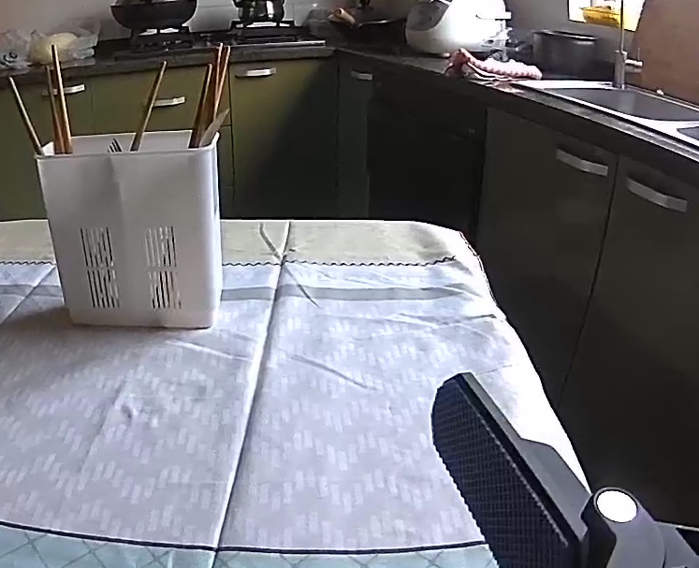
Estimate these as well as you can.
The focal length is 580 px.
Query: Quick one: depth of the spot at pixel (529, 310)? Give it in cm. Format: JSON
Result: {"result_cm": 121.8}
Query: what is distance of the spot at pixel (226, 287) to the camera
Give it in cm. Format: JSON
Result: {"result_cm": 54.1}
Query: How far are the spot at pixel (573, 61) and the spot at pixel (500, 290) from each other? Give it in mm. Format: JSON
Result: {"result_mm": 694}
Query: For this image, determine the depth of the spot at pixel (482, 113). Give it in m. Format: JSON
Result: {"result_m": 1.239}
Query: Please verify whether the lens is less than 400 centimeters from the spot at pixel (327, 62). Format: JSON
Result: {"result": true}
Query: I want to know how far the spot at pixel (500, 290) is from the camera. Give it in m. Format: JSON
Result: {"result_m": 1.309}
